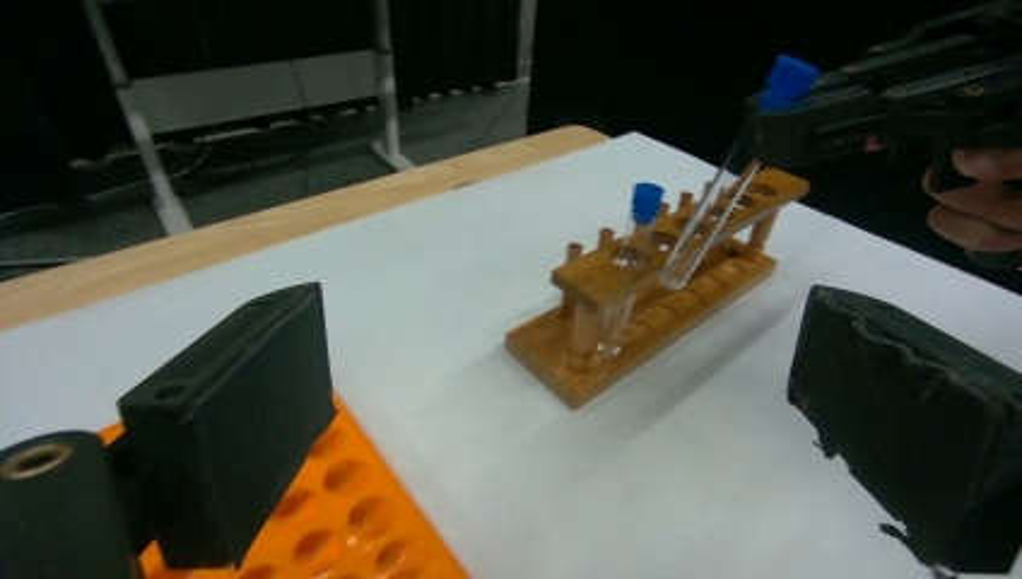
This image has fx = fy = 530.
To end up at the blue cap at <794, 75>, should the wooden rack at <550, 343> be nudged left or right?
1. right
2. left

1

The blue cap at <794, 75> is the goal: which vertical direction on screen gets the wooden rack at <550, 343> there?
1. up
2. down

1

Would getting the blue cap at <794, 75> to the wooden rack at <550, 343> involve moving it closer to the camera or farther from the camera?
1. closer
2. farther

2

